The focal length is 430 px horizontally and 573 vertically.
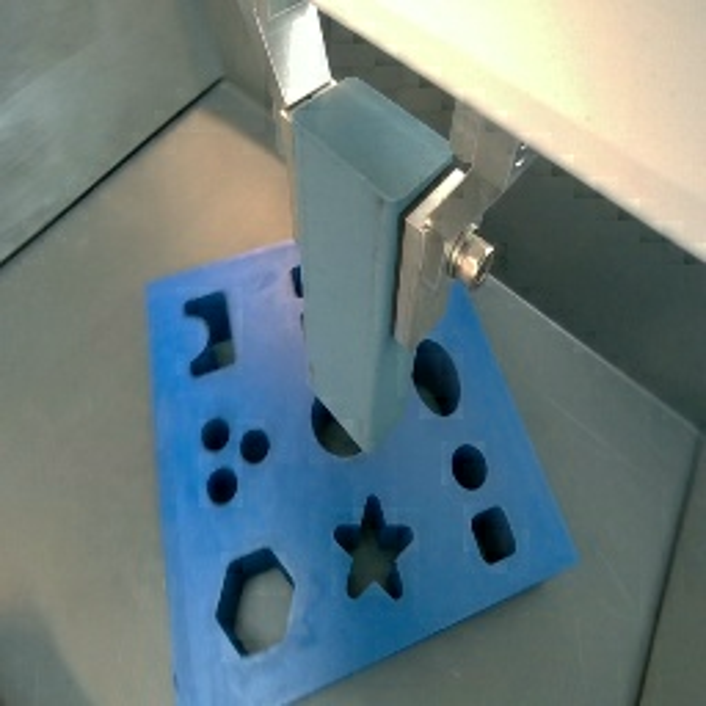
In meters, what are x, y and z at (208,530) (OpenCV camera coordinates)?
(-0.080, 0.078, 0.251)

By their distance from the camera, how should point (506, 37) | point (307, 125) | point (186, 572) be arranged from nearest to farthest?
point (506, 37), point (307, 125), point (186, 572)

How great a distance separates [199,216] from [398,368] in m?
0.320

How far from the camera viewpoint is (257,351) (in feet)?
0.981

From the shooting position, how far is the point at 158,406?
0.281m

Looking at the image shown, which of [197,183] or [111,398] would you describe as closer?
[111,398]

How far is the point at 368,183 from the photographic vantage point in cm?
11.3

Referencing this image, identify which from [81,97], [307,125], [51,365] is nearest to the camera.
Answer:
[307,125]

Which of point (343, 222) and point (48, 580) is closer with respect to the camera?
point (343, 222)

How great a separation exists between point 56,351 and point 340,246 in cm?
32.6

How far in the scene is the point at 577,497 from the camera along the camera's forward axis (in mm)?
315

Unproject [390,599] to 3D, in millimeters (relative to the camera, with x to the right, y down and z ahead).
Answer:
(25, 103, 239)

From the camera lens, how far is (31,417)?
13.00 inches

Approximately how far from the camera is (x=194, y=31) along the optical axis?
0.476 metres

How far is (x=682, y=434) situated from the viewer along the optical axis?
1.105 ft

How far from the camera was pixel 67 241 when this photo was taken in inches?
15.77

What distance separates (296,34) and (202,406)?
0.203 m

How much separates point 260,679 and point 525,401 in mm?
246

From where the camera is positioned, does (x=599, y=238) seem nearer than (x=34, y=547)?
No

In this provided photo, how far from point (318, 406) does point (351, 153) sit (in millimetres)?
191

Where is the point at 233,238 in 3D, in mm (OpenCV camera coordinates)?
(-106, -81, 406)

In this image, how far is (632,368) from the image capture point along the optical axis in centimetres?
35.0

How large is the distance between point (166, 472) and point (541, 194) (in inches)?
12.44
